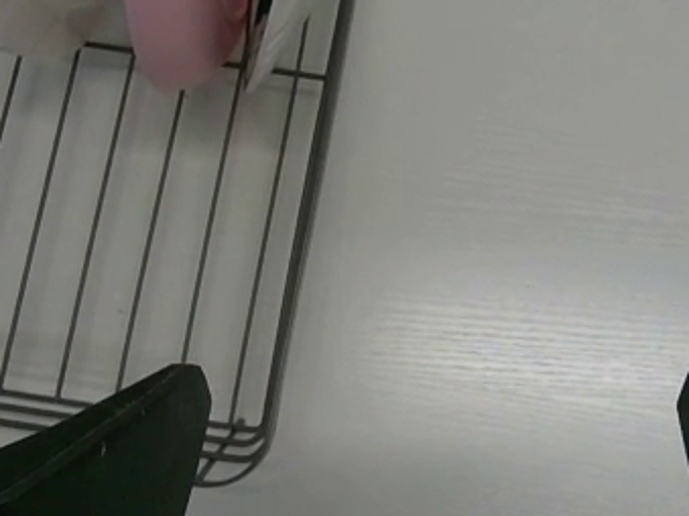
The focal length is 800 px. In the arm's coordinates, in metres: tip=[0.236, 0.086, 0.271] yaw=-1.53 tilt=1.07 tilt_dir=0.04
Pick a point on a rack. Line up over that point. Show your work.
Rack: at (17, 236)
Where the gripper would land: (438, 424)
Offset right in the picture ~ -0.230 m
Offset up in the picture ~ 0.101 m
Picture right, in the arm's axes = (cos(yaw), sin(yaw)) = (cos(-1.53), sin(-1.53)) = (0.041, -0.999)
Picture up, in the arm's axes = (-sin(yaw), cos(yaw)) = (0.999, 0.041)
Move = offset right * picture right + offset up * picture up = -0.230 * (0.041, -0.999) + 0.101 * (0.999, 0.041) = (0.091, 0.234) m
Goal = tip + move = (0.236, 0.086) + (0.091, 0.234) = (0.327, 0.320) m
Length of the move = sqrt(0.091**2 + 0.234**2) = 0.251 m
Lined up before moving (within 0.02 m)? 0.251 >= 0.02, so no
